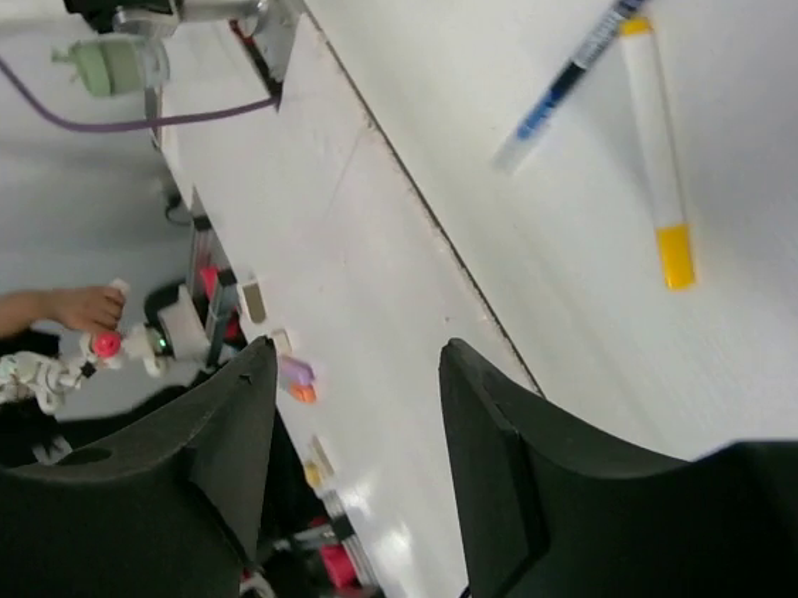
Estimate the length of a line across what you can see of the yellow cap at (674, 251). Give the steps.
True span ≈ 2.9 cm
Opposite edges: (671, 227), (679, 287)
Span in the image = √((679 − 671)² + (287 − 227)²) = 61 px
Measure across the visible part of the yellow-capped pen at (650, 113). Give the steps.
True span ≈ 12.1 cm
Opposite edges: (634, 19), (682, 287)
Span in the image = √((682 − 634)² + (287 − 19)²) = 272 px
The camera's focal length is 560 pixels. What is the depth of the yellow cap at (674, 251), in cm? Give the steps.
Depth = focal length × true span / span in the image = 560 × 2.9 / 61 = 26.6 cm
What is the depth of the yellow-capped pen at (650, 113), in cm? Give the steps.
Depth = focal length × true span / span in the image = 560 × 12.1 / 272 = 24.9 cm
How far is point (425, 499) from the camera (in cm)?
55.4
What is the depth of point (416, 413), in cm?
51.5
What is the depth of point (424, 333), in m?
0.461
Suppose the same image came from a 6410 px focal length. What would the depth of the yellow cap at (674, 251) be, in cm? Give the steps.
Depth = focal length × true span / span in the image = 6410 × 2.9 / 61 = 304.7 cm
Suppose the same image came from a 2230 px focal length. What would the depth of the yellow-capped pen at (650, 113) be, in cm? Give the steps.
Depth = focal length × true span / span in the image = 2230 × 12.1 / 272 = 99.2 cm
